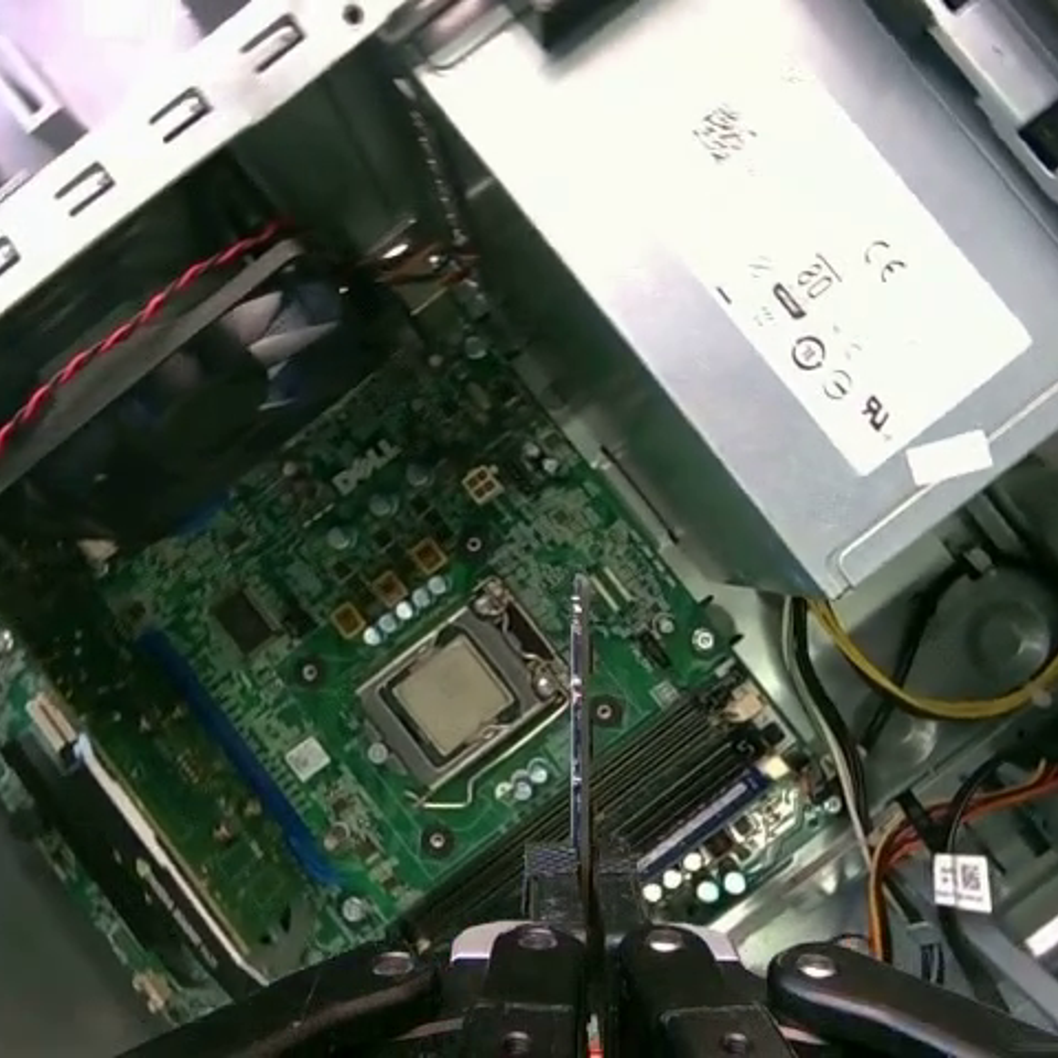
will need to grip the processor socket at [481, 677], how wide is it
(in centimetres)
6.5 centimetres
